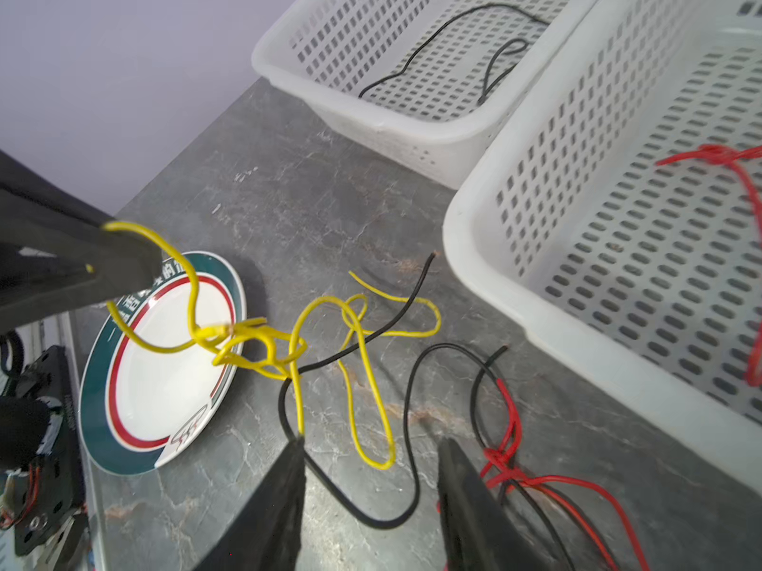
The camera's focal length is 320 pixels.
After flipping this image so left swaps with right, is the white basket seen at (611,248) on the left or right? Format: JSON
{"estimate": "left"}
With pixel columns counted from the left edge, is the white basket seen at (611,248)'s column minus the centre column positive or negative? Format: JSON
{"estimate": "positive"}
